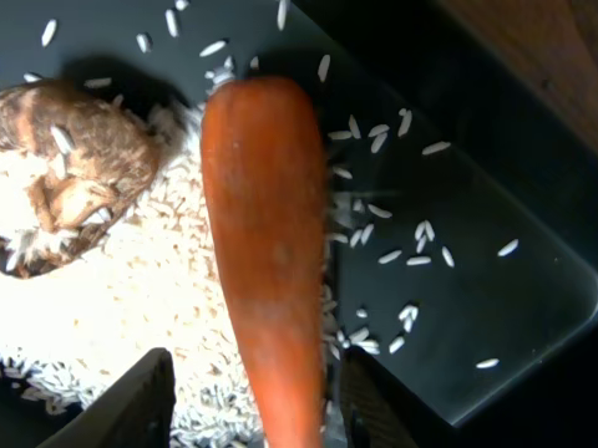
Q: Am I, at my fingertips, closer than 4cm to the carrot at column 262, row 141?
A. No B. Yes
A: A
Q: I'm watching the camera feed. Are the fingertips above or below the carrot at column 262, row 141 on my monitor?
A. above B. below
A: B
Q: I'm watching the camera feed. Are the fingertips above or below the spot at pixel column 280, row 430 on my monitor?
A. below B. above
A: B
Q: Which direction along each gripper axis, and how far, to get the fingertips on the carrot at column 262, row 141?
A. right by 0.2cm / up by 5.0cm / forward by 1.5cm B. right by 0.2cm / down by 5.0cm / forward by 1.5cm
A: A
